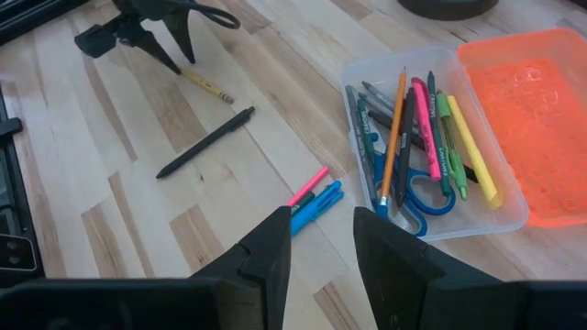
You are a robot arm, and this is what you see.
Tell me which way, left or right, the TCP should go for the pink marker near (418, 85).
Right

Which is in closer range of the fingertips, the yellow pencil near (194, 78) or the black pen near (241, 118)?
The black pen

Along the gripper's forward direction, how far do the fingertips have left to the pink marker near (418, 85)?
26.1 cm

